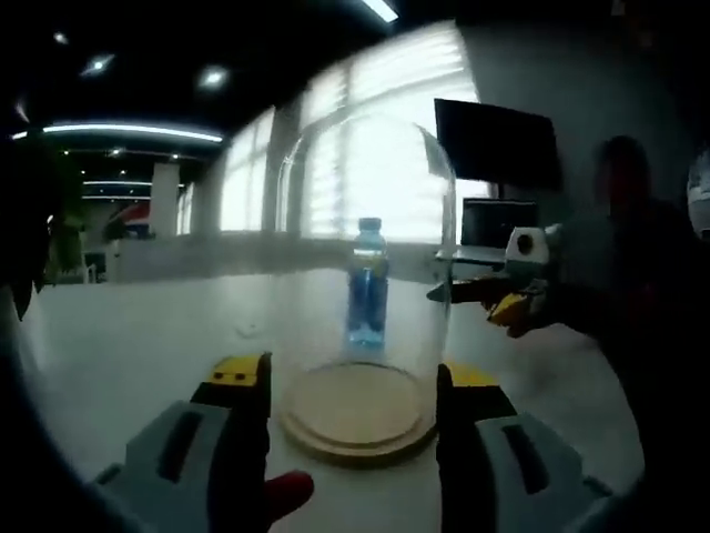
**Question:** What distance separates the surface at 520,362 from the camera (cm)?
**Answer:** 29.0 centimetres

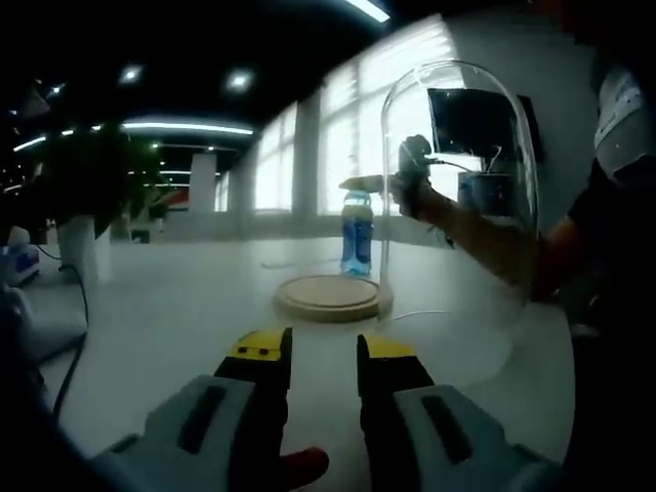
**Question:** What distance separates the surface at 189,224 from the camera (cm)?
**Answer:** 99.0 centimetres

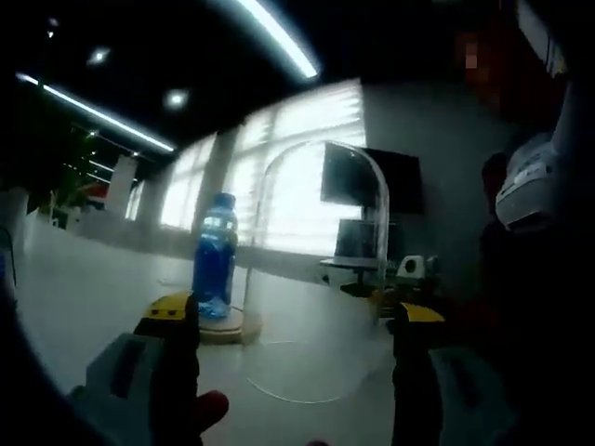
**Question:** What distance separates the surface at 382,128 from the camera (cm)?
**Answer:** 149.8 centimetres

